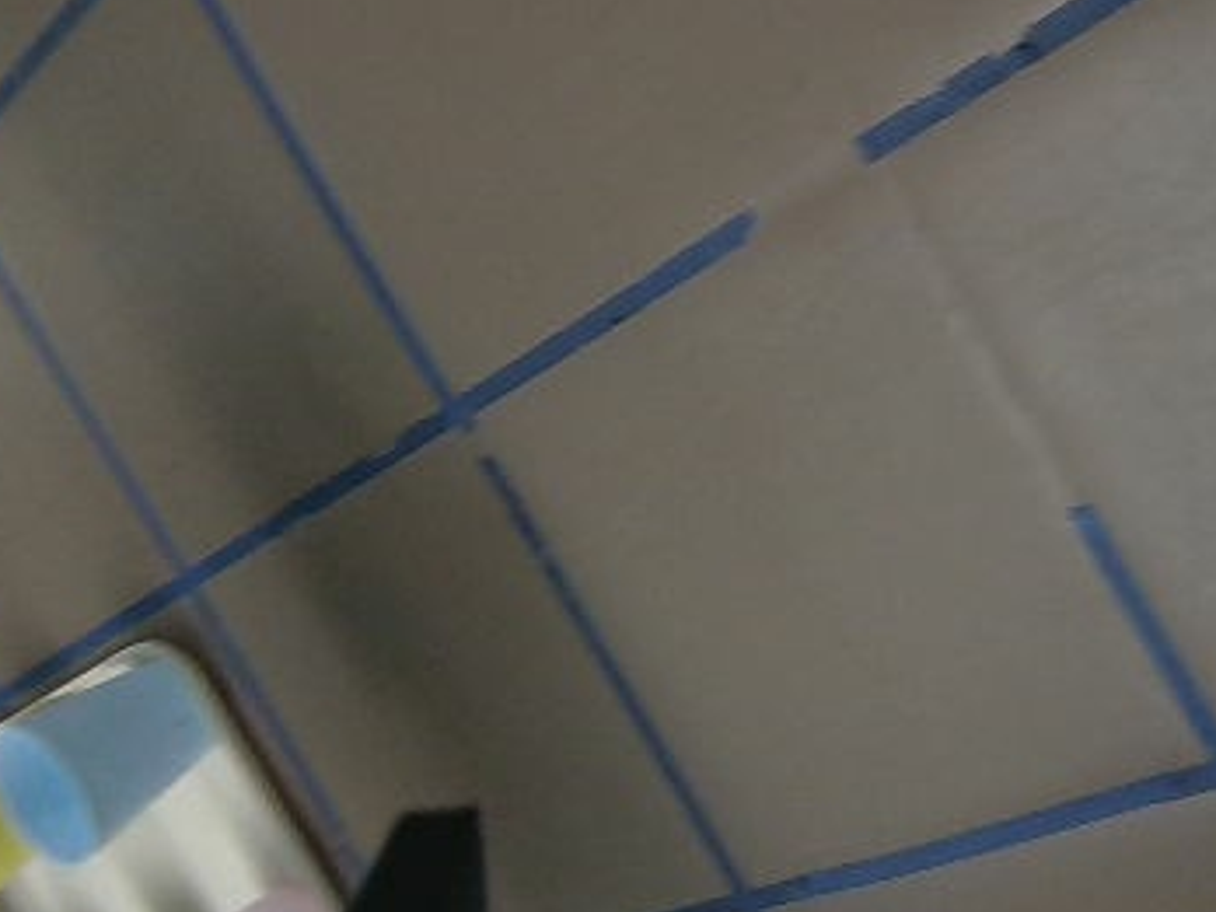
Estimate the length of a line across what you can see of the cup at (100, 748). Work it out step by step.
Physical span ≈ 6.7 cm
Edge pixels: (62, 691), (140, 808)
Apparent span = √((140 - 62)² + (808 - 691)²) = 141 px
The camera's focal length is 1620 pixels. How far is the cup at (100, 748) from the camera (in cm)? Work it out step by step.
Depth = focal length × physical span / apparent span = 1620 × 6.7 / 141 = 77.0 cm
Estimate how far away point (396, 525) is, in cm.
70.7
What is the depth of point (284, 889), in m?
0.835
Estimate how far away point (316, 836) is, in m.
0.825
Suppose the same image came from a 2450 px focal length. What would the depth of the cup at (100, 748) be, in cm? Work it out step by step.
Depth = focal length × physical span / apparent span = 2450 × 6.7 / 141 = 116.4 cm
